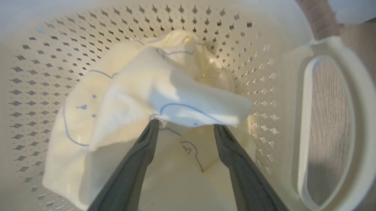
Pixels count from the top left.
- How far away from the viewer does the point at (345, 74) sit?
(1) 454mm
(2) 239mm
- 2
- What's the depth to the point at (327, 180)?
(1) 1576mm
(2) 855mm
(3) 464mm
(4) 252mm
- 4
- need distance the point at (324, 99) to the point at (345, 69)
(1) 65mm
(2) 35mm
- 1
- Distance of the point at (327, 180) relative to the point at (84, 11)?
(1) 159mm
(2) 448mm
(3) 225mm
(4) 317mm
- 2
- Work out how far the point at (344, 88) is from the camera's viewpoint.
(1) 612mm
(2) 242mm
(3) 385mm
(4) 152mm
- 2
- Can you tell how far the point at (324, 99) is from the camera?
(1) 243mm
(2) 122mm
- 1
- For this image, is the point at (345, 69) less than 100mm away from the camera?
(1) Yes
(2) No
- 2
